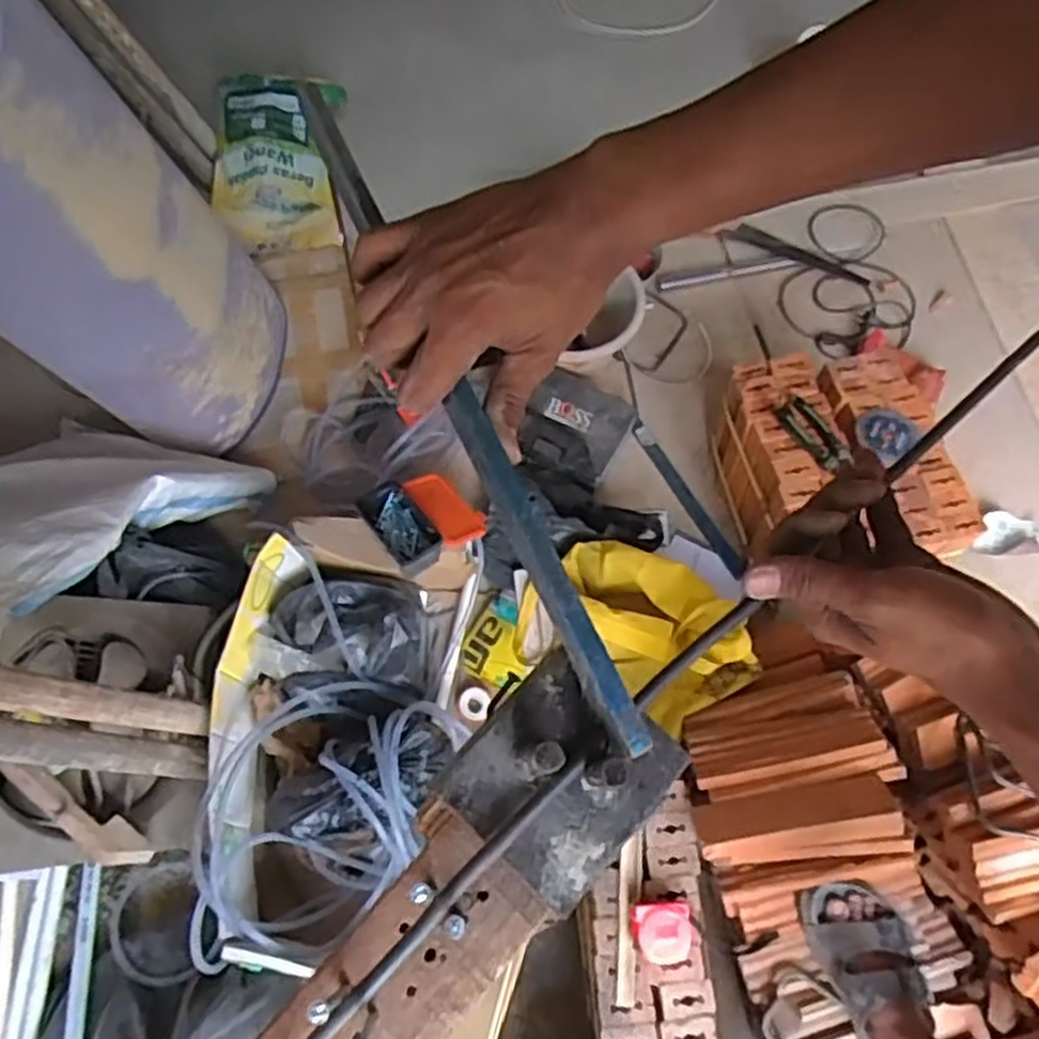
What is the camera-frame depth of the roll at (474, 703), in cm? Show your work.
Edge pixels: (474, 685), (474, 722)
Real size parallel to the image plane: about 6.0 cm
Size in the image = 722 - 685 = 37 px
Focal length: about 820 px
Distance from the camera = focal length * real size / size in the image = 820 * 6.0 / 37 = 133.0 cm
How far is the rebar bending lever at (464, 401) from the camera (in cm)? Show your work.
Edge pixels: (301, 83), (636, 754)
Real size parallel to the image plane: about 35.4 cm
Size in the image = sqrt((636 - 301)^2 + (754 - 83)^2) = 750 px
Distance from the camera = focal length * real size / size in the image = 820 * 35.4 / 750 = 38.7 cm
